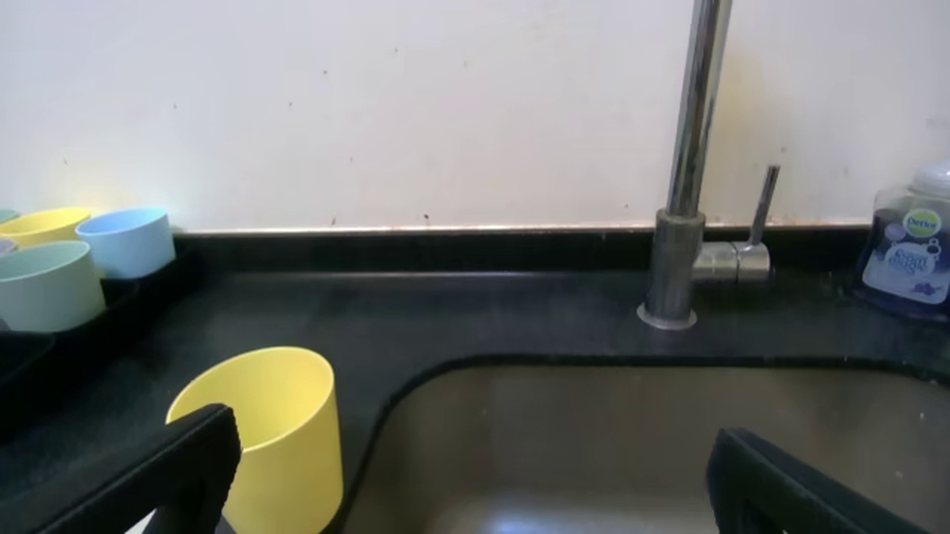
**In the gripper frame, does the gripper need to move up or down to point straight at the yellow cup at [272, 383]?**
Down.

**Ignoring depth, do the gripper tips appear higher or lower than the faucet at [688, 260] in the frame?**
Lower.

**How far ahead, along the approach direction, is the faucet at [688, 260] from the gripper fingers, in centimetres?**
29.0 centimetres.

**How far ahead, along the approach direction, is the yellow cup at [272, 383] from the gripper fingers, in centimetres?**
13.9 centimetres.

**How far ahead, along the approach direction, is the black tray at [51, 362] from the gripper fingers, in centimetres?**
20.7 centimetres.

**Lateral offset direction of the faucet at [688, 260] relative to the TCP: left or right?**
Right.

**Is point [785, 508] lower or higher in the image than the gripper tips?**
Lower.

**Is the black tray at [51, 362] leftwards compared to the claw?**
Yes.

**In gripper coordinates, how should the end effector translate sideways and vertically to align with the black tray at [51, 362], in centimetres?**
31.7 centimetres to the left; 15.2 centimetres down.

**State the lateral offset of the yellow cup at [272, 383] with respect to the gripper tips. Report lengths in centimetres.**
11.6 centimetres to the left.

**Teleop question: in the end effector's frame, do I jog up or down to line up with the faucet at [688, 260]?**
Down.

